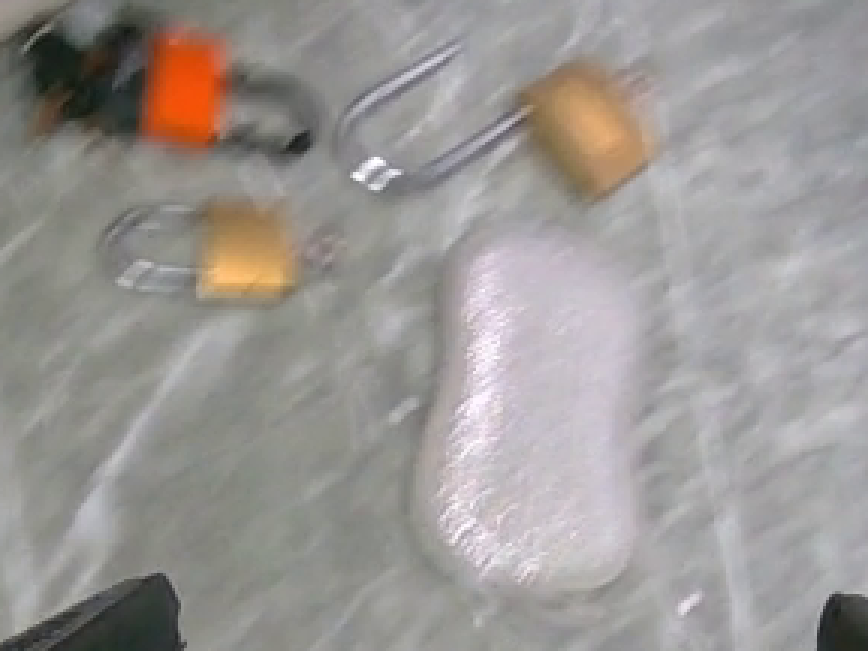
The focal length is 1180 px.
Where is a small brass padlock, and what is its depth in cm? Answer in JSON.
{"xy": [239, 242], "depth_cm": 43.6}
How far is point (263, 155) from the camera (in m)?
0.463
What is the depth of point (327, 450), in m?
0.441
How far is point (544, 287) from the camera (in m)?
0.486
